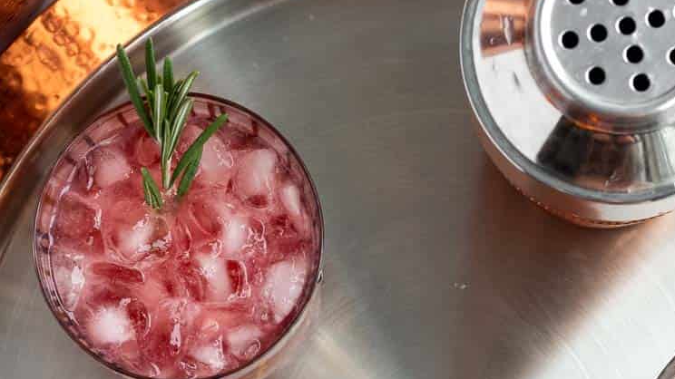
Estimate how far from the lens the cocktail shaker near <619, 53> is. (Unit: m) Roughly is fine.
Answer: That's 0.53 m.
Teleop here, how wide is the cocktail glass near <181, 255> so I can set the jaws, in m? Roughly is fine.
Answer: Maybe 0.08 m.
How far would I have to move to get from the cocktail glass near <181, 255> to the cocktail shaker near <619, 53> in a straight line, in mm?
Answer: Close to 136 mm.
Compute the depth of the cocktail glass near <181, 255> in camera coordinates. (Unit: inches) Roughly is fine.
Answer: Roughly 22 in from the viewpoint.
